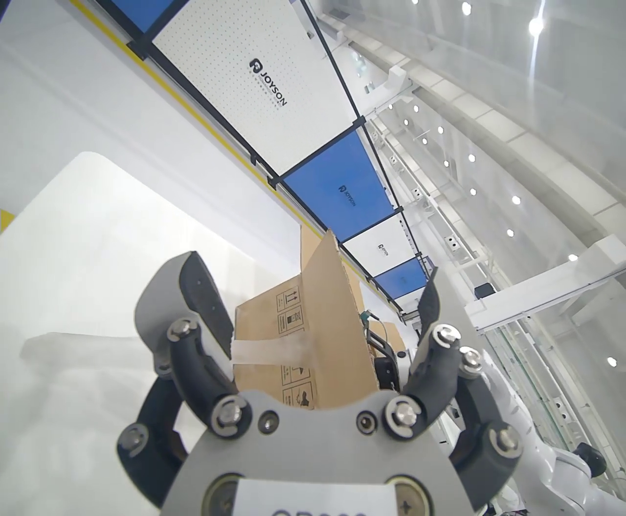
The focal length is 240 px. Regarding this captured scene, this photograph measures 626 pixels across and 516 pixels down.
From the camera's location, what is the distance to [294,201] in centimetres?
286.9

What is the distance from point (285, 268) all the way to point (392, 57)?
36.787 feet

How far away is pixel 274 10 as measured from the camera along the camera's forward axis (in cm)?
151.2

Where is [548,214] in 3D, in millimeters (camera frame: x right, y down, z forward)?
(6780, -1300, 6476)

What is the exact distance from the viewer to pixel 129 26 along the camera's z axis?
4.647 ft

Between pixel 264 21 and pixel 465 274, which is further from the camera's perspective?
pixel 465 274

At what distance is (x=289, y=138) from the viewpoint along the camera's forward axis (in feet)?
7.267

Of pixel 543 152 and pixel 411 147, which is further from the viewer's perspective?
pixel 411 147

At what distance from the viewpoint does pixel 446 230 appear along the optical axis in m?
8.842

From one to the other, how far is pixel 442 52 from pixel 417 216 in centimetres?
583.8

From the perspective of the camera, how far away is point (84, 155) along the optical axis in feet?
1.073

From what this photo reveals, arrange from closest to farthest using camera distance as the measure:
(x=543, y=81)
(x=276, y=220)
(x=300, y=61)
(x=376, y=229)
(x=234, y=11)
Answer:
(x=234, y=11) → (x=300, y=61) → (x=276, y=220) → (x=376, y=229) → (x=543, y=81)

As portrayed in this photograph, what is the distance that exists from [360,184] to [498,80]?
7709 mm

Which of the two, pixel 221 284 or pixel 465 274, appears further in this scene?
pixel 465 274

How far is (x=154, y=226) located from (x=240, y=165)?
1.935 metres

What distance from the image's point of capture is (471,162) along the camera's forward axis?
837.0 centimetres

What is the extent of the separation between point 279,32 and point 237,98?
0.568 m

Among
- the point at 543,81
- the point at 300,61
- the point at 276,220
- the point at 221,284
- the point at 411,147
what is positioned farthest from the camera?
the point at 411,147

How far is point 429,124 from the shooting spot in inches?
366.37

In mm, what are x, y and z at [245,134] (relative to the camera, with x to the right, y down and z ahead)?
(-676, -1141, 2114)

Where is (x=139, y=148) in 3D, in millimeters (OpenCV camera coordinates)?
(-940, -573, 1169)

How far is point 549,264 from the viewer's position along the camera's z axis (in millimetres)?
7014

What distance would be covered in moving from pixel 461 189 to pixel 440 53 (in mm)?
4926
